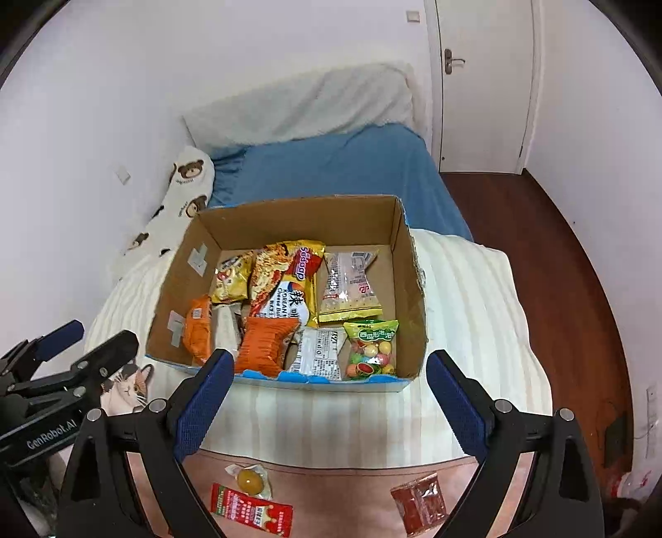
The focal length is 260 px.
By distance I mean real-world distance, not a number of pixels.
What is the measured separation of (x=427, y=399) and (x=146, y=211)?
1495mm

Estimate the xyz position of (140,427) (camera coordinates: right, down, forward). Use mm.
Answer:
(-59, 46, 52)

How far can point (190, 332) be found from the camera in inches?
12.37

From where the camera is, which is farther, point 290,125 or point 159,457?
point 290,125

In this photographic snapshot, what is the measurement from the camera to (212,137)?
1.425 meters

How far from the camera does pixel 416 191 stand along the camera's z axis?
95.9 cm

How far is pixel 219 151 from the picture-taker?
4.916 feet

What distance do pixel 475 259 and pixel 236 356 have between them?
42.5 centimetres

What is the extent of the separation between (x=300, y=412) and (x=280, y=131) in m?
1.622

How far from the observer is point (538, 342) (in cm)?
93.4

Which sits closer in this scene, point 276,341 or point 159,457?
point 159,457

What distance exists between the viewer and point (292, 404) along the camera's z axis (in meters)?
0.308

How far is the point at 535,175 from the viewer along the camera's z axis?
1463 millimetres

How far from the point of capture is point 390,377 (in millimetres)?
216

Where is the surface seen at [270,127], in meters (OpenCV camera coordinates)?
(-0.385, -0.984, 1.400)

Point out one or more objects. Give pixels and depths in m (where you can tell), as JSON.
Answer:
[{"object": "red sachet", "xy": [248, 509]}, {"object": "open cardboard box", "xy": [410, 298], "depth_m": 0.294}, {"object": "noodle pack", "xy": [286, 282], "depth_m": 0.361}, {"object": "candy bag", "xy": [372, 348], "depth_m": 0.306}, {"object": "yolk-coloured sweet", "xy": [248, 480], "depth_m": 0.258}, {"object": "dark red packet", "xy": [420, 503]}]

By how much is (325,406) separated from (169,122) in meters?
1.819
